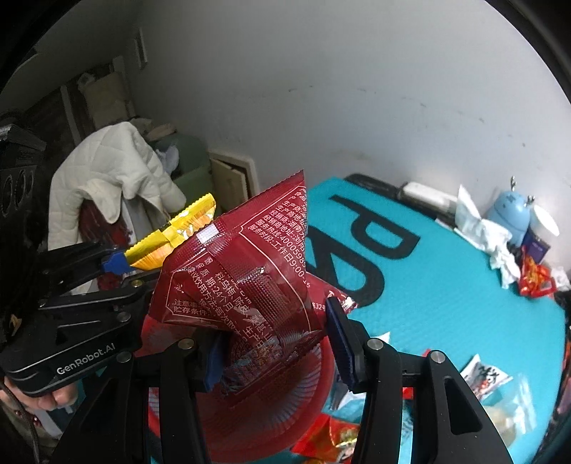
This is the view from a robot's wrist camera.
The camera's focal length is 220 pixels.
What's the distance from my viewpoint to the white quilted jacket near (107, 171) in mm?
447
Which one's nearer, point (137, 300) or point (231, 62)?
point (137, 300)
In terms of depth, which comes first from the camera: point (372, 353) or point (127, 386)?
point (127, 386)
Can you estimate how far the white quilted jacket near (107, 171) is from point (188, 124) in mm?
773
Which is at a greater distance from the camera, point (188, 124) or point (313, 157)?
point (188, 124)
